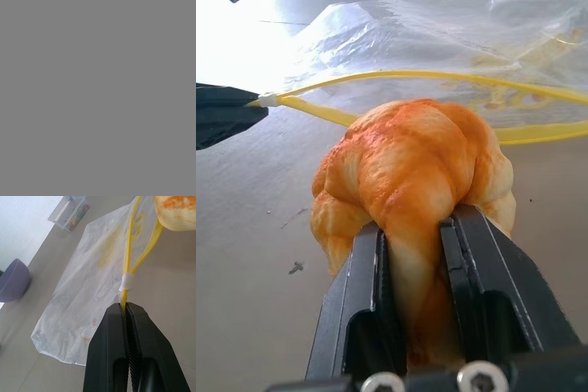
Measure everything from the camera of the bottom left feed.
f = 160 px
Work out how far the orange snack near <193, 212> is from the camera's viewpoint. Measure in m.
0.121 metres, roughly.
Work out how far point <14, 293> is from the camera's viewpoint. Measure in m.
0.496 metres, roughly.
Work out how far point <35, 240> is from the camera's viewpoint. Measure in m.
0.794 metres, roughly.
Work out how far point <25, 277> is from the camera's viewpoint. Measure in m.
0.525 metres, roughly.
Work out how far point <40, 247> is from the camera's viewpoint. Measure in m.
0.774 metres, roughly.
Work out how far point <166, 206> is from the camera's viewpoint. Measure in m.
0.130 metres, roughly.
